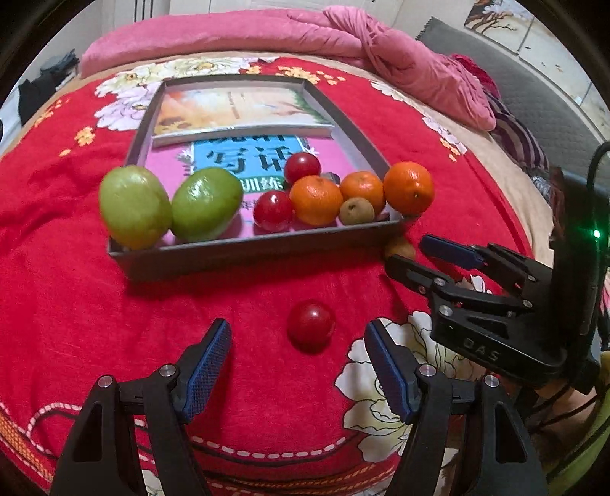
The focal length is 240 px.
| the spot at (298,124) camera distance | 229 mm |
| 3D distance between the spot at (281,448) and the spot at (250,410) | 31 mm |
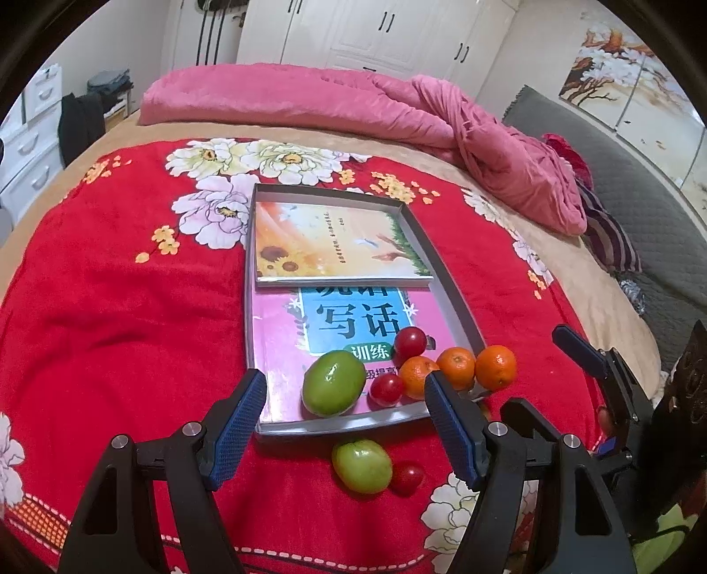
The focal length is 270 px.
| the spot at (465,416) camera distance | 81 mm |
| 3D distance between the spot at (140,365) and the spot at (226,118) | 613 mm |
